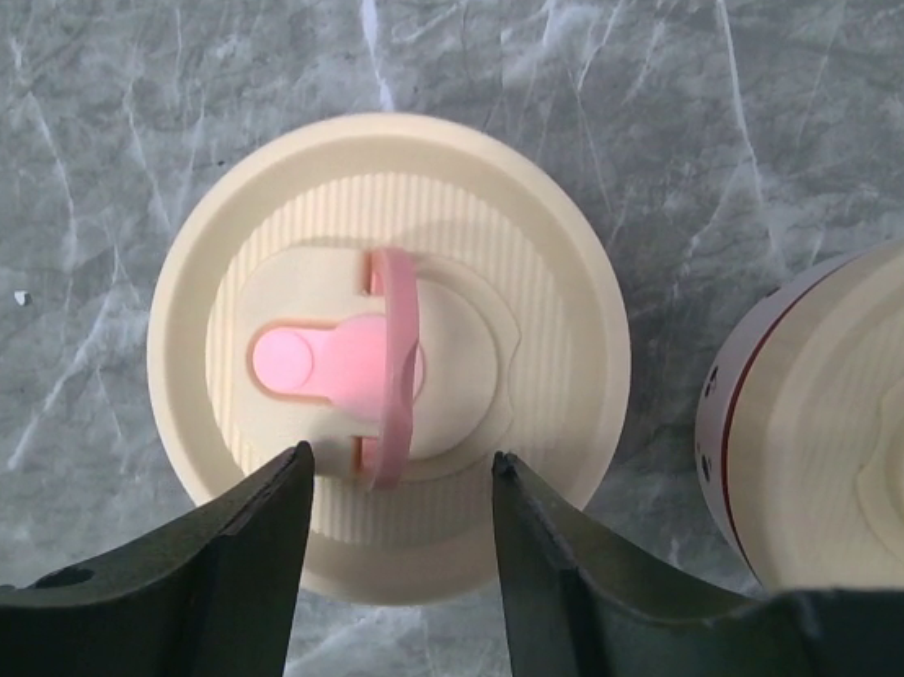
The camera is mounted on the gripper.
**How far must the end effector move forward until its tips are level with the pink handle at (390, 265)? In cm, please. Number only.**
2.6

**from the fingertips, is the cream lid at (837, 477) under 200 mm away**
Yes.

